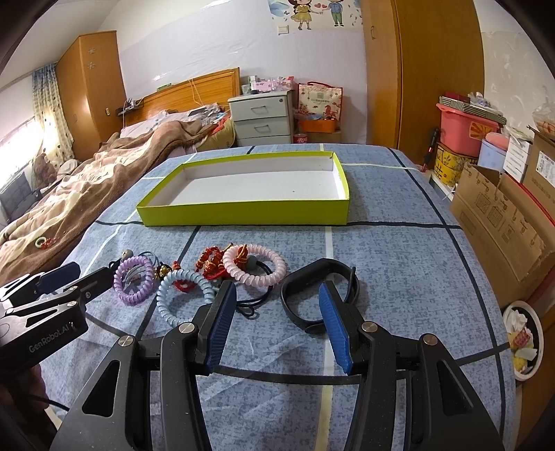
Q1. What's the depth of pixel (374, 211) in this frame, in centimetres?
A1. Roughly 24.2cm

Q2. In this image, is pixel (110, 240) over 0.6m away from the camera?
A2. Nope

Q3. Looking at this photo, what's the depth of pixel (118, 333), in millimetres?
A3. Roughly 140mm

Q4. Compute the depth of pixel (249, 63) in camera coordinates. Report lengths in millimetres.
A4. Roughly 1375mm

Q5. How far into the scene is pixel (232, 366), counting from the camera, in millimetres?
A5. Roughly 126mm

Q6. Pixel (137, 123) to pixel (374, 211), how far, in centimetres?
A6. Roughly 227.7cm

